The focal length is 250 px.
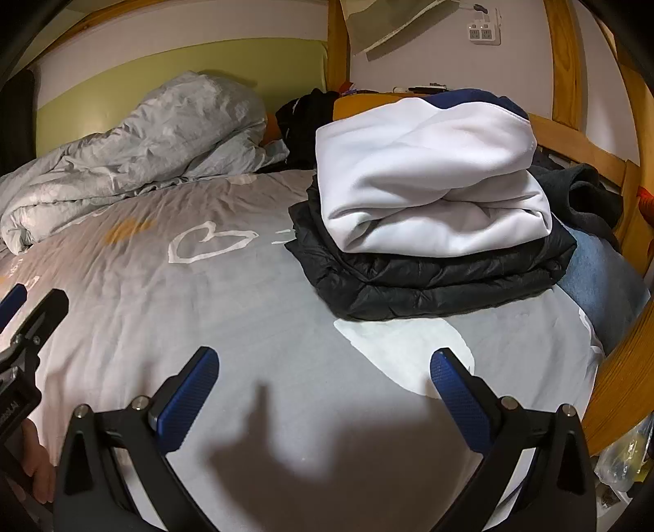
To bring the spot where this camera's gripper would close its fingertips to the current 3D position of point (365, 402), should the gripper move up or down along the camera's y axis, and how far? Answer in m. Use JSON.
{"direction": "down", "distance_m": 0.040}

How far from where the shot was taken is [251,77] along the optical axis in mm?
776

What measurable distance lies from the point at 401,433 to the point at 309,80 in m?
1.26

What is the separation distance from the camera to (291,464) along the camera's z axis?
0.351ft

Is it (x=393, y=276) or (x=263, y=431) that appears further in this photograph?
(x=393, y=276)

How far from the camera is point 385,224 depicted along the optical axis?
0.16 m

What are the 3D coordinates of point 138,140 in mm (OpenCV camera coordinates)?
(-547, -398, 500)

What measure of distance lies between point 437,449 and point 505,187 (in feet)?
0.60

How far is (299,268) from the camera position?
0.818 feet

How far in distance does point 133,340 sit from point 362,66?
3.945 feet

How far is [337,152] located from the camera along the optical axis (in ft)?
0.58

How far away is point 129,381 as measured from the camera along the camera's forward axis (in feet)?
0.46

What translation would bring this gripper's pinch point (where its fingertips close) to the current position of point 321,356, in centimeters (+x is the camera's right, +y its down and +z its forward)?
(-0.3, 1.8, 3.6)

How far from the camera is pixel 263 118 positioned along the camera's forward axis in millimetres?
620

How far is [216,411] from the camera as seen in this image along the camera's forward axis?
0.429 ft

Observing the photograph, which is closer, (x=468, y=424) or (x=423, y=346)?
(x=468, y=424)

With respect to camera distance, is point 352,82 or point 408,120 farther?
point 352,82

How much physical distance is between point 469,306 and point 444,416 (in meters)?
0.10

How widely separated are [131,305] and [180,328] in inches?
3.40

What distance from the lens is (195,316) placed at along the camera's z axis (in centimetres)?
19.9

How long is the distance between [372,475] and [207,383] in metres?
0.10

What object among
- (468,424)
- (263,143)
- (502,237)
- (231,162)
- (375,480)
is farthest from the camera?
(263,143)

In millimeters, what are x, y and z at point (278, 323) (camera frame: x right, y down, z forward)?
(-36, 37, 190)

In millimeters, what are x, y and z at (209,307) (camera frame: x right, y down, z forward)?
(-104, 28, 208)

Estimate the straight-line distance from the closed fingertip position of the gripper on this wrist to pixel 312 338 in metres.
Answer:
0.05

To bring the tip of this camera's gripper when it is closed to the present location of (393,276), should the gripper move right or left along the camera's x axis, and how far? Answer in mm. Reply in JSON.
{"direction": "right", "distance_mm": 47}

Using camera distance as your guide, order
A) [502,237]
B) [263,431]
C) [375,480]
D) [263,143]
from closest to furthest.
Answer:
[375,480]
[263,431]
[502,237]
[263,143]
